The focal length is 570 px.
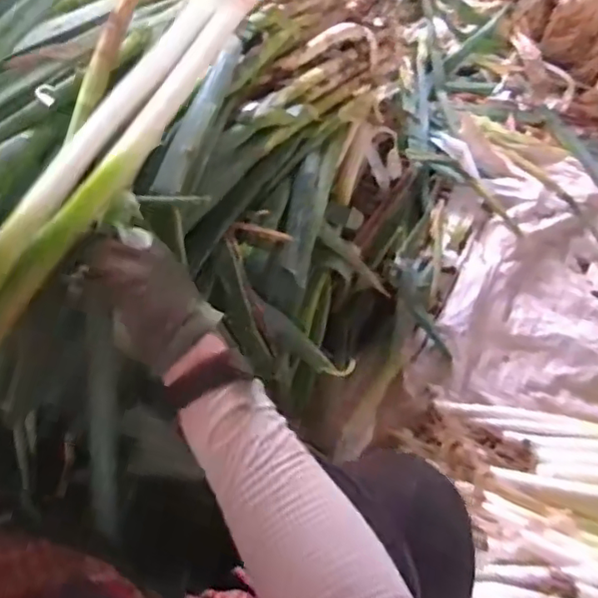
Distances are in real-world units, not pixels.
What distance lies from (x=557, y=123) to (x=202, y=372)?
1165 millimetres

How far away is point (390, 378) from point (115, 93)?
2.385ft

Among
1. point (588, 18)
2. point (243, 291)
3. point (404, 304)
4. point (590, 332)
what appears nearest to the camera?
point (243, 291)

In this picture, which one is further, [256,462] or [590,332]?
[590,332]

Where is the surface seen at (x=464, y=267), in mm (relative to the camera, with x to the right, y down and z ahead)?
(291, -69, 1158)

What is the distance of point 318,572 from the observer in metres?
0.370

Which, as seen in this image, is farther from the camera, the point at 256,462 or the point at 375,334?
the point at 375,334

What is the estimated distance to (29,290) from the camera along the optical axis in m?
0.405

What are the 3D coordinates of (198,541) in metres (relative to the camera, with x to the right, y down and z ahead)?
(-0.095, 0.212, 0.527)

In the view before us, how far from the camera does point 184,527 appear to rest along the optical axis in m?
0.534

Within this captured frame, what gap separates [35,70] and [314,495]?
0.429 metres

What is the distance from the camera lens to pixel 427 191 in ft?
3.975

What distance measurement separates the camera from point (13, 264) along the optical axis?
0.387 metres

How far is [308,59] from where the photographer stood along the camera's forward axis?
0.765m

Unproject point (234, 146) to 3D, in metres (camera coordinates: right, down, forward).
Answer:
(-0.077, -0.177, 0.638)

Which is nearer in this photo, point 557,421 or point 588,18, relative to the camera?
point 557,421

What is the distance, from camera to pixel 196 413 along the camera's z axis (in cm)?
40.9

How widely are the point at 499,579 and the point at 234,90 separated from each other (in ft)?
2.128

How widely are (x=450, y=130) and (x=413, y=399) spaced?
58.1 cm

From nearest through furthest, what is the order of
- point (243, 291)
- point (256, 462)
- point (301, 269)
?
point (256, 462) < point (243, 291) < point (301, 269)

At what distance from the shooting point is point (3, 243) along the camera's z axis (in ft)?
1.231

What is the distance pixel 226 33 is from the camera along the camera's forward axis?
46.2 centimetres

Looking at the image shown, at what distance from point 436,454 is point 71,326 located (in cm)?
60.2
